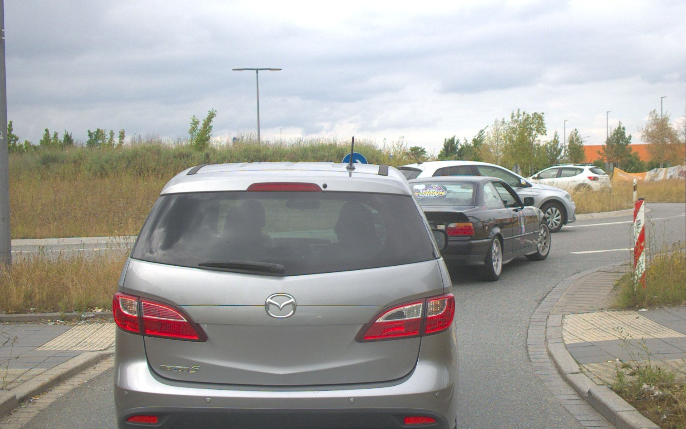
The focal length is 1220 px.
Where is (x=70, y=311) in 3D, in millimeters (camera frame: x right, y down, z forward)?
(-2835, 1052, 12825)

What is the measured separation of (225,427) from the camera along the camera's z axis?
557 centimetres

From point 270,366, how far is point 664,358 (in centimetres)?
490

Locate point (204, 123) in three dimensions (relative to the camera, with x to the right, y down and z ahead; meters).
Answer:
(-3.94, -2.48, 35.38)

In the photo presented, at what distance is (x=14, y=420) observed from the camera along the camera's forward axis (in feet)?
25.6

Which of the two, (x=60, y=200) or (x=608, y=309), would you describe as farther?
(x=60, y=200)

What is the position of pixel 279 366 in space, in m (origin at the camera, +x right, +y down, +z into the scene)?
(-0.29, 0.73, 5.76)

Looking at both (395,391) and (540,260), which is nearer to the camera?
(395,391)

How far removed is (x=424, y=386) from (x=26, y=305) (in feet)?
26.4

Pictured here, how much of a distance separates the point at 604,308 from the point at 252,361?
834 cm

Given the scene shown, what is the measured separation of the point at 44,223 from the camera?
2511 cm

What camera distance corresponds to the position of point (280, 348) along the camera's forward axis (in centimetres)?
579

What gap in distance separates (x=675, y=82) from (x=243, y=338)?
35.4 feet

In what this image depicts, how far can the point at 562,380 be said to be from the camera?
30.2ft

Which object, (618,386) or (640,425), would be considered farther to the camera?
(618,386)

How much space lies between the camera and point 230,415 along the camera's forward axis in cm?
555

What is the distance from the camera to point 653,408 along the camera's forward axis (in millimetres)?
7611

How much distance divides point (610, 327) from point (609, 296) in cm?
276

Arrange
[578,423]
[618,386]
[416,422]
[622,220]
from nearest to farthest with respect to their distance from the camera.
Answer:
[416,422]
[578,423]
[618,386]
[622,220]

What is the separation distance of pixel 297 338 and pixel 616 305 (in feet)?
28.3

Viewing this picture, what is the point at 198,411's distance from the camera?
558 centimetres

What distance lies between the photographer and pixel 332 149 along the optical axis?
33975 mm

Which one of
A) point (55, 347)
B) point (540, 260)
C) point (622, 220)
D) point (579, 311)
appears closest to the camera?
point (55, 347)
